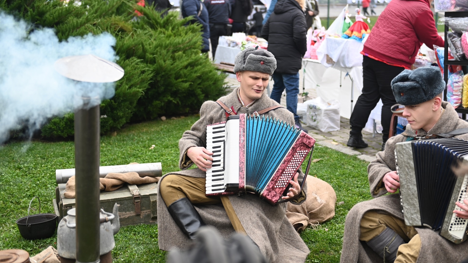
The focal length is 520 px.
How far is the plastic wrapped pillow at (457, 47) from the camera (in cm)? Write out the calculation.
Endpoints: (453, 31), (458, 60)
Real span ≈ 29.6 cm
Apparent span = √((458 - 453)² + (60 - 31)²) = 29 px
Depth = focal length · real span / apparent span = 520 · 29.6 / 29 = 530.8 cm
